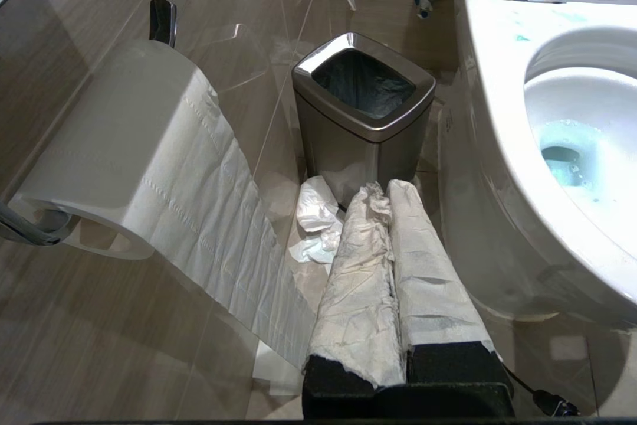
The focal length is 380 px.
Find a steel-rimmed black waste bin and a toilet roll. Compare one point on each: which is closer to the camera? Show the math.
Steel-rimmed black waste bin: at (364, 118), depth ~ 61.5 cm
Toilet roll: at (115, 153), depth ~ 17.6 cm
Depths: 17.6 < 61.5
Answer: toilet roll
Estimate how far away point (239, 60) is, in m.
0.481
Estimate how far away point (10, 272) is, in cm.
21.7
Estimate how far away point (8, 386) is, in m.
0.222
